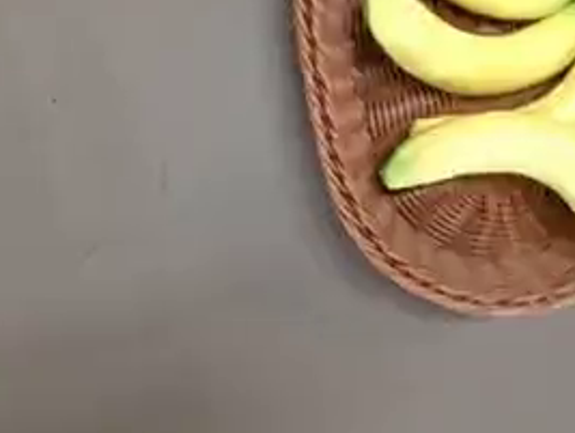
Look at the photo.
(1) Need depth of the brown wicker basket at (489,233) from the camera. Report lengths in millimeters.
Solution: That's 612 mm.
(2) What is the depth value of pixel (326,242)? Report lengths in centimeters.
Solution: Around 62.5 cm.
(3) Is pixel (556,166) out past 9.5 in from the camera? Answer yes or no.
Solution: Yes
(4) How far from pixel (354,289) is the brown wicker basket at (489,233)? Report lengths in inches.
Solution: It's about 4.1 in.
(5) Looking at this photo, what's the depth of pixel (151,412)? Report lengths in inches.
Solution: Maybe 24.8 in.
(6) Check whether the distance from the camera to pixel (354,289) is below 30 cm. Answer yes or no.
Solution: No
